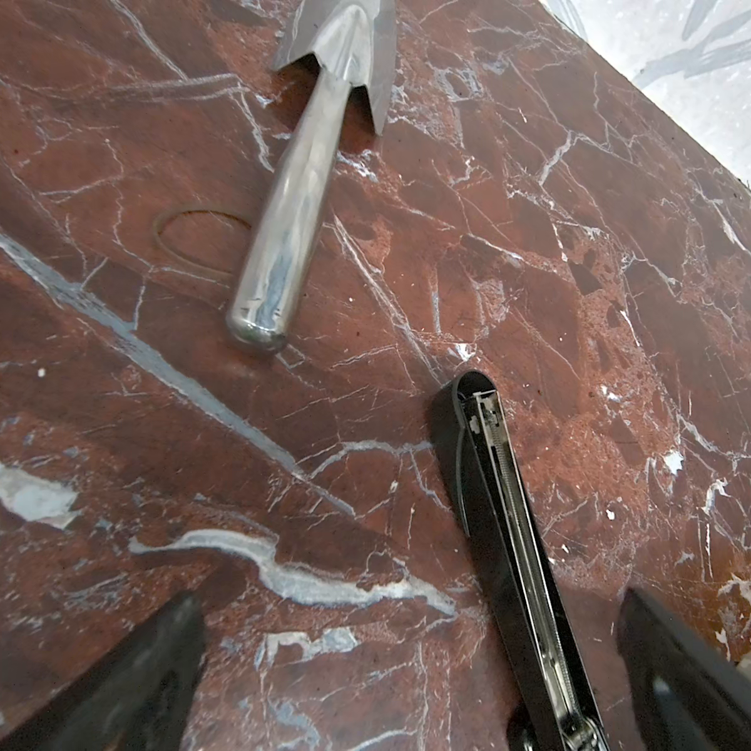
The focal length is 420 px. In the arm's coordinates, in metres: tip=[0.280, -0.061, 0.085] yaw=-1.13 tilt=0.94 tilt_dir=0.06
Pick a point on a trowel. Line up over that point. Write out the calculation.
Trowel: pixel (343, 32)
Where the gripper would land: (310, 593)
Gap right in the picture ≈ -0.013 m, after correcting for the viewing angle (in raw pixels, the point is right of the landing spot)
Gap up in the picture ≈ 0.245 m
Picture right, in the arm's axes = (cos(yaw), sin(yaw)) = (cos(-1.13), sin(-1.13)) = (0.427, -0.904)
Picture up, in the arm's axes = (-sin(yaw), cos(yaw)) = (0.904, 0.427)
Move = gap right · picture right + gap up · picture up = -0.013 · (0.427, -0.904) + 0.245 · (0.904, 0.427) = (0.216, 0.116) m
Target = tip + move = (0.280, -0.061) + (0.216, 0.116) = (0.496, 0.055) m
Length of the move = √(0.216² + 0.116²) = 0.245 m
Lined up already (within 0.02 m)? 0.245 ≥ 0.02, so no
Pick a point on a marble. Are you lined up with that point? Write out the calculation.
Marble: pixel (64, 460)
Where the gripper would land: (310, 593)
Gap right in the picture ≈ -0.085 m
Gap up in the picture ≈ 0.039 m
Picture right, in the arm's axes = (cos(yaw), sin(yaw)) = (cos(-1.13), sin(-1.13)) = (0.427, -0.904)
Picture up, in the arm's axes = (-sin(yaw), cos(yaw)) = (0.904, 0.427)
Move = gap right · picture right + gap up · picture up = -0.085 · (0.427, -0.904) + 0.039 · (0.904, 0.427) = (-0.001, 0.093) m
Target = tip + move = (0.280, -0.061) + (-0.001, 0.093) = (0.279, 0.032) m
Length of the move = √((-0.001)² + 0.093²) = 0.093 m
Lined up (within 0.02 m)? 0.093 ≥ 0.02, so no
